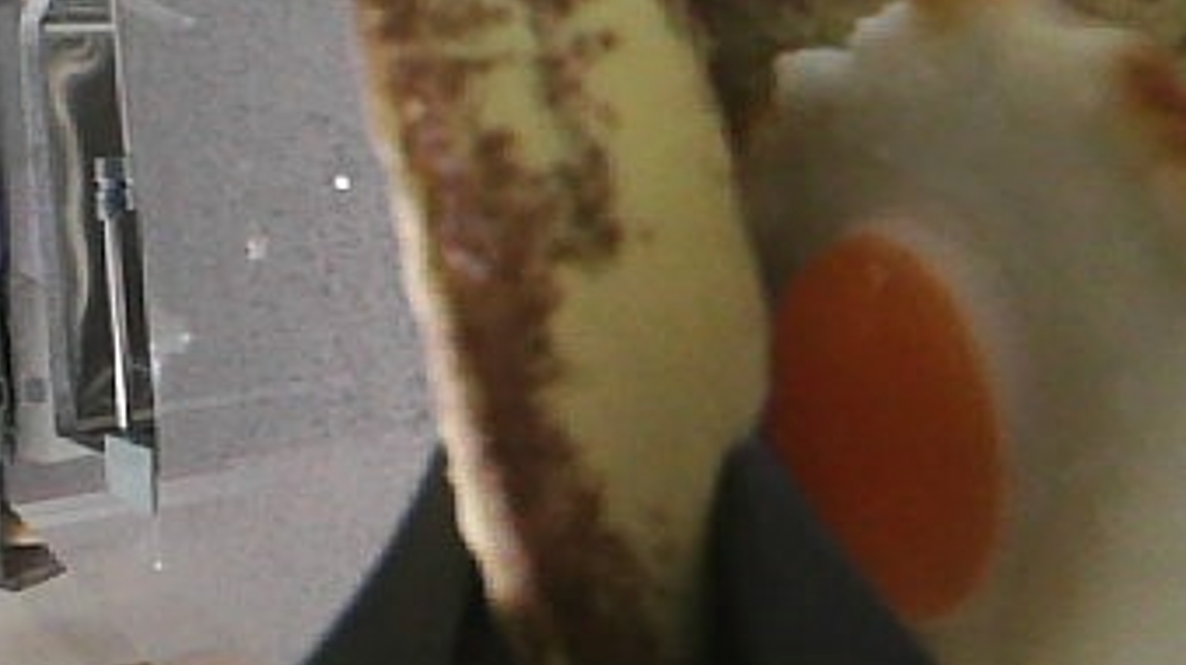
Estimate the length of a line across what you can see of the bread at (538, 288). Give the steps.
Physical size ≈ 1.9 cm
Endpoints: (420, 314), (745, 243)
Apparent size = √((745 − 420)² + (314 − 243)²) = 333 px
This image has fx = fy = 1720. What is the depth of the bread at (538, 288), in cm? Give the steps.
Distance = focal length × physical size / apparent size = 1720 × 1.9 / 333 = 9.8 cm
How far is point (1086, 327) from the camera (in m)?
0.149
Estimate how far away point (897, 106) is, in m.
0.175
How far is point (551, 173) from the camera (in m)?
0.093
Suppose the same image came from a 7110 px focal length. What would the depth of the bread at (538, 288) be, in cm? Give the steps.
Distance = focal length × physical size / apparent size = 7110 × 1.9 / 333 = 40.6 cm
